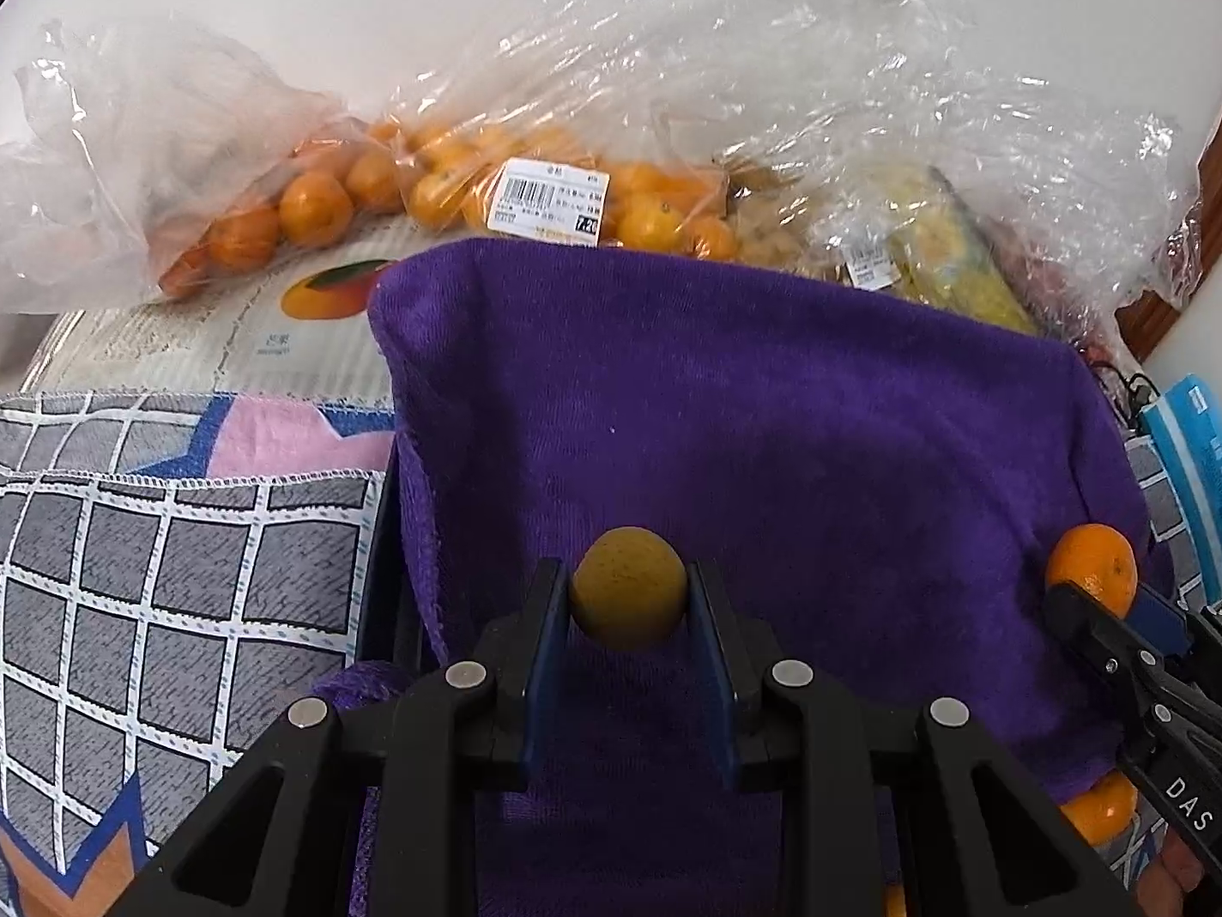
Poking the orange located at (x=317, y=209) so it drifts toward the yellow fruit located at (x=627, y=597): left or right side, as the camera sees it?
left
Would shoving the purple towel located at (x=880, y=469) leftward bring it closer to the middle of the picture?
yes
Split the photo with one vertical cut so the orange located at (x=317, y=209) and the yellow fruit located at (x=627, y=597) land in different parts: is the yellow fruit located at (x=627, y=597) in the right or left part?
right
